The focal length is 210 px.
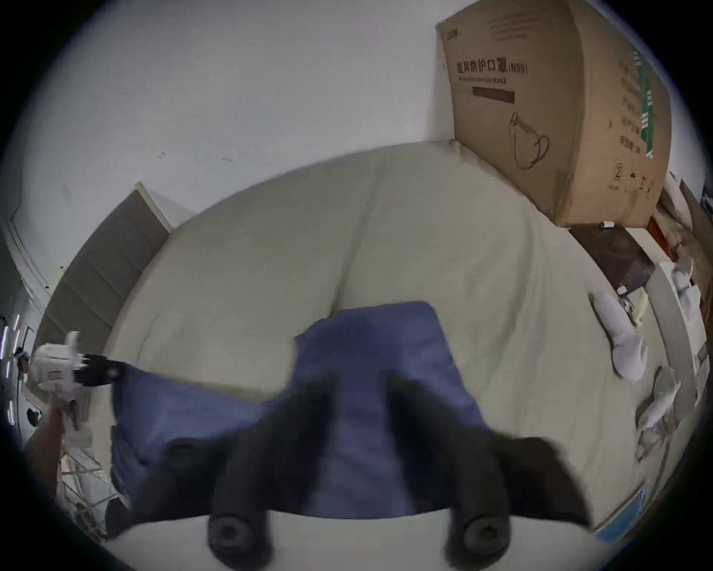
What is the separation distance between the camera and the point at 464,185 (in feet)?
1.276

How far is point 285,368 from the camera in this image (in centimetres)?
22.6

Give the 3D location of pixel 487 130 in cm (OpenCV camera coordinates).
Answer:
(36.2, -43.0, 40.4)

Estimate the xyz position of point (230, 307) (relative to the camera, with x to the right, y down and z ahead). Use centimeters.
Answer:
(-21.5, 3.7, 31.7)

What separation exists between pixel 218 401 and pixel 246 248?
0.325 metres

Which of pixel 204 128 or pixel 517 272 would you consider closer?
pixel 517 272

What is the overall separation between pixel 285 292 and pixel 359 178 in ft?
1.241

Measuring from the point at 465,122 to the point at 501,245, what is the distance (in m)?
0.563

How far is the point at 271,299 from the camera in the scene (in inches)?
11.96

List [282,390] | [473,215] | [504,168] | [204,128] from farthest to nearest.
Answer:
1. [204,128]
2. [504,168]
3. [473,215]
4. [282,390]

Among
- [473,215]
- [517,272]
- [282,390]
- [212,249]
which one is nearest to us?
[282,390]

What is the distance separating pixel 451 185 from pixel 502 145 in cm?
20.8

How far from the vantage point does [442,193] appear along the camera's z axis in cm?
38.0

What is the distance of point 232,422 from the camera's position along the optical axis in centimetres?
18.2

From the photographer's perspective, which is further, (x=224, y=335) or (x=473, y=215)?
(x=473, y=215)

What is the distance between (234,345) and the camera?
10.45 inches

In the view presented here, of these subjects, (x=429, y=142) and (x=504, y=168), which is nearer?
(x=504, y=168)

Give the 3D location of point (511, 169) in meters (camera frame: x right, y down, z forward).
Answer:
(0.373, -0.280, 0.368)

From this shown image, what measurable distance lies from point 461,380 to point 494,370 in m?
0.038

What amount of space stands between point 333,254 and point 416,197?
211 mm

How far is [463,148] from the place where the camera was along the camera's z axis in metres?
0.546

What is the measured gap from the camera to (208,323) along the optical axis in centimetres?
30.6

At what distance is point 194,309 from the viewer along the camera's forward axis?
34.4 centimetres
